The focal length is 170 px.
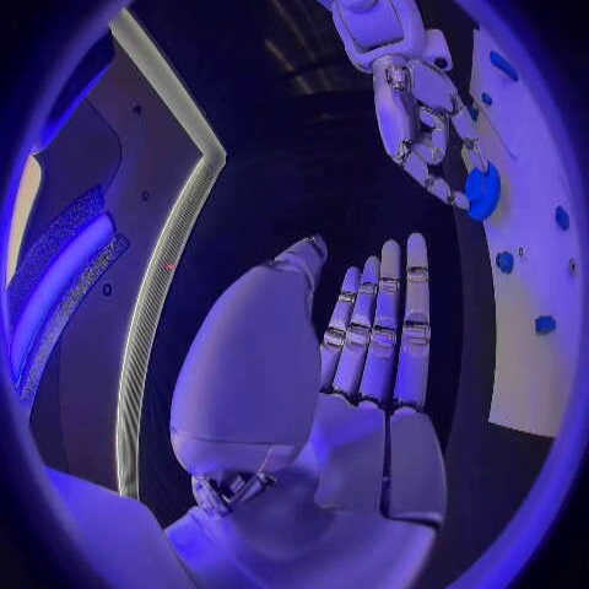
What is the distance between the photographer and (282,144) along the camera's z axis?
1.24m

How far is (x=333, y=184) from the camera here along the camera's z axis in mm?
896

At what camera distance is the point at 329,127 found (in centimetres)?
107.2

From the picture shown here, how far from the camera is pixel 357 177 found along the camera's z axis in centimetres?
84.3

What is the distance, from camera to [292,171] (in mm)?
1069

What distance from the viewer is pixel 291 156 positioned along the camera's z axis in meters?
1.13

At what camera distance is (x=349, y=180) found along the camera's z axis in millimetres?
859

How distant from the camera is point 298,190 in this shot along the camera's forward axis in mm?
988

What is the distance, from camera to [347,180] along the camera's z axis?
863mm
